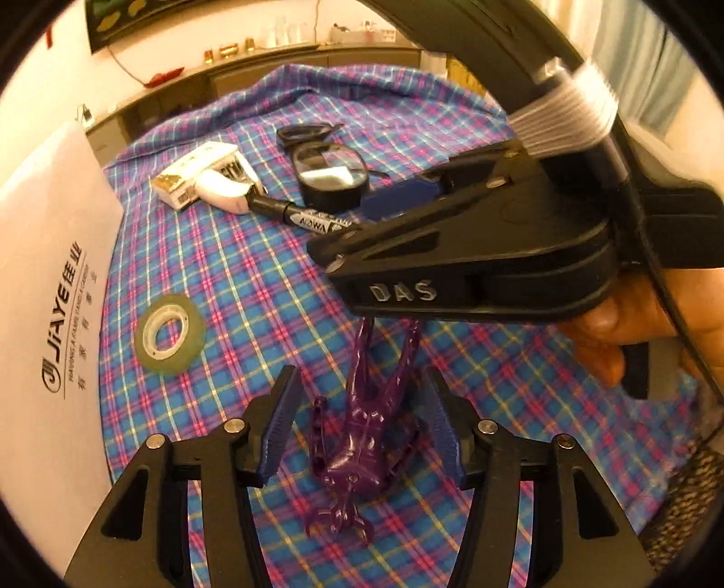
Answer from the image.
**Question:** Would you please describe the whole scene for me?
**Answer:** A purple plastic figure lies on a blue and pink plaid cloth between the two jaws of a gripper, while a hand holds another black device on the right. A roll of tape, a small box, a marker and a pair of glasses also rest on the cloth, with a white printed item on the left. A counter and a light-coloured curtain can be seen in the background.

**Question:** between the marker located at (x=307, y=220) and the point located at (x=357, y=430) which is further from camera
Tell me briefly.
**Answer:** I'd go with the marker.

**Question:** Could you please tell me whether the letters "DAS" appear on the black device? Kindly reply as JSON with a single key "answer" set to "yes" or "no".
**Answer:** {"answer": "yes"}

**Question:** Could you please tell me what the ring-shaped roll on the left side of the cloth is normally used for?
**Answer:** It looks like a roll of adhesive tape, which is normally used for sticking or sealing things together.

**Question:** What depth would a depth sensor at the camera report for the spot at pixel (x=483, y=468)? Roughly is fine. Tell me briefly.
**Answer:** 6 cm from the camera.

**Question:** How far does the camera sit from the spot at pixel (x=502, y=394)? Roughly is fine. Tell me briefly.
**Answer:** About 12 cm.

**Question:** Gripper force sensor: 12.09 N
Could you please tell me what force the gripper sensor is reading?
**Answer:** The gripper force sensor is reading 12.09 N.

